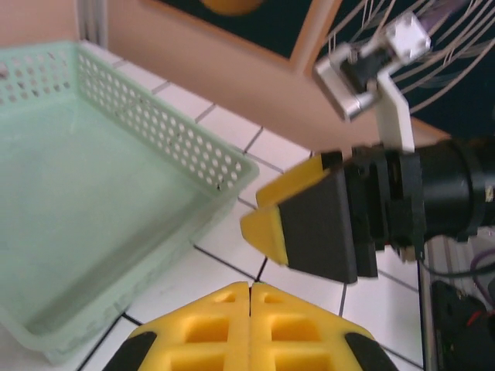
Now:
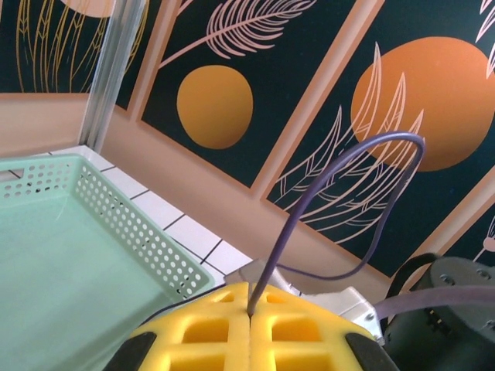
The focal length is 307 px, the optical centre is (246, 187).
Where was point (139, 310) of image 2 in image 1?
[177, 212]
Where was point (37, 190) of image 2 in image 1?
[35, 93]
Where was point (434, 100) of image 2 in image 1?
out of view
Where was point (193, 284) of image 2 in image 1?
[234, 177]
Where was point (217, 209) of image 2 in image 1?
[252, 93]
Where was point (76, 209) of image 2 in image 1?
[88, 111]
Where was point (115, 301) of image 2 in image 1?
[148, 206]
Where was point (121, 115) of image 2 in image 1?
out of view
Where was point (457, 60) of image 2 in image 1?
out of view
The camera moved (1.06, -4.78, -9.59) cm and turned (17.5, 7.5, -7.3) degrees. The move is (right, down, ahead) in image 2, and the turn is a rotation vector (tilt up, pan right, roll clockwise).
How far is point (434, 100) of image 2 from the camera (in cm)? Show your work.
Match in image 1: out of view, so can't triangulate
Estimated depth ≈ 52.3 cm
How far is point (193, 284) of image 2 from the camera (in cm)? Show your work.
Match in image 1: (234, 177)
Lens distortion: small
Without the rotation = (234, 177) rotated by (-17.5, -7.5, 7.3) degrees = (187, 269)
Parallax in y = 269 − 284 = -15 px
Pixels from centre = 269 − 187 = 82 px
Depth = (focal length × move down − pixels from centre × move ahead) / parallax = (307 × (-4.78) − 82 × (-9.59)) / (-15) = (-1467.46 − (-786.38)) / (-15) = -681.08 / (-15) = 45.4 cm
